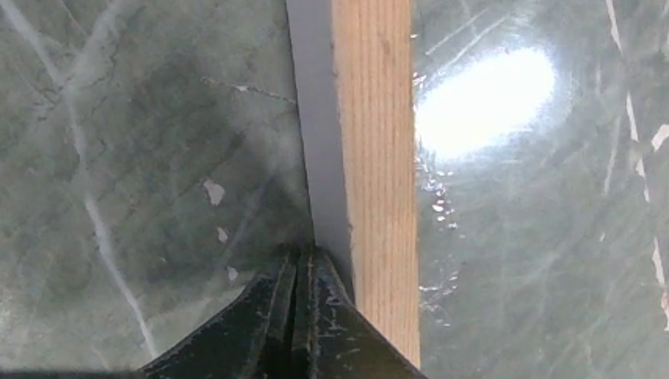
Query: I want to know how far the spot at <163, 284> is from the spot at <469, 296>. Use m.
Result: 0.085 meters.
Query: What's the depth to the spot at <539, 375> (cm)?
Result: 21.8 centimeters.
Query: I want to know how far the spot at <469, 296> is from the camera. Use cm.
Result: 18.5 centimeters.
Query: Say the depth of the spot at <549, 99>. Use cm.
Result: 16.5 centimeters.
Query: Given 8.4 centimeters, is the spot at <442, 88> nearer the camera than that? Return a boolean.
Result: False
